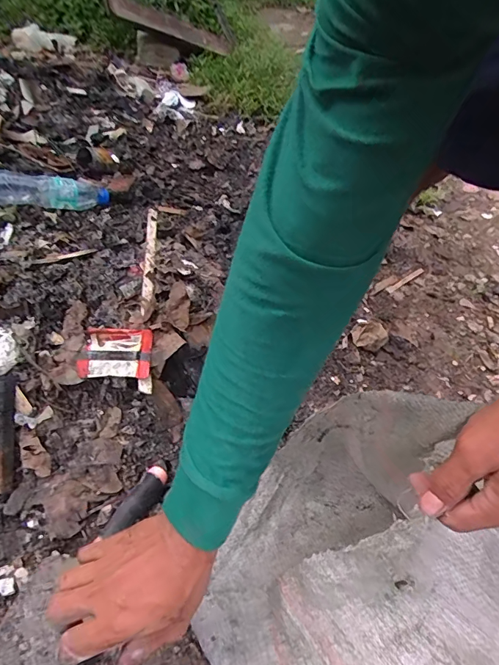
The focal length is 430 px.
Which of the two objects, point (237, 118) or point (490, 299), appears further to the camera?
point (237, 118)

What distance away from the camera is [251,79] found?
170.9 cm

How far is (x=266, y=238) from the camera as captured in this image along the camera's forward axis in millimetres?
293

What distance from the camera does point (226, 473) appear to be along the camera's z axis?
350mm

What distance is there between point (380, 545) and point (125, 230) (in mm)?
772

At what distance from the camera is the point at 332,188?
0.258 meters

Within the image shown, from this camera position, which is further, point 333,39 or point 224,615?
point 224,615

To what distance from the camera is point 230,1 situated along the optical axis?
229.5 centimetres

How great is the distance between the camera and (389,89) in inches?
8.66

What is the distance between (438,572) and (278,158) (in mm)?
422

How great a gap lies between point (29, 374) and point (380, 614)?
0.561 meters

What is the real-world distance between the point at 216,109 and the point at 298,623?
5.338ft

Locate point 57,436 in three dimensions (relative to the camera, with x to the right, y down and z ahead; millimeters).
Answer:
(-268, 145, 603)

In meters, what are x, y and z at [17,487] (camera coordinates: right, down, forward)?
(-0.310, 0.208, 0.578)

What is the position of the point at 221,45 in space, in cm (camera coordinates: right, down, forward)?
(-12.6, -127.4, 192.0)

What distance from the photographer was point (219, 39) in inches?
74.85

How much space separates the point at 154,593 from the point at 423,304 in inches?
31.36

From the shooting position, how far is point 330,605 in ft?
1.450

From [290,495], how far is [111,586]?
0.900 feet

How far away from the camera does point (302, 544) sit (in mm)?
551

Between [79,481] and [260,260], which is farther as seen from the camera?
[79,481]

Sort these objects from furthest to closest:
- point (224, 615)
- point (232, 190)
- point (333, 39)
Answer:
1. point (232, 190)
2. point (224, 615)
3. point (333, 39)

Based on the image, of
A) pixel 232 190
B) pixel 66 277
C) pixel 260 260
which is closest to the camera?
pixel 260 260
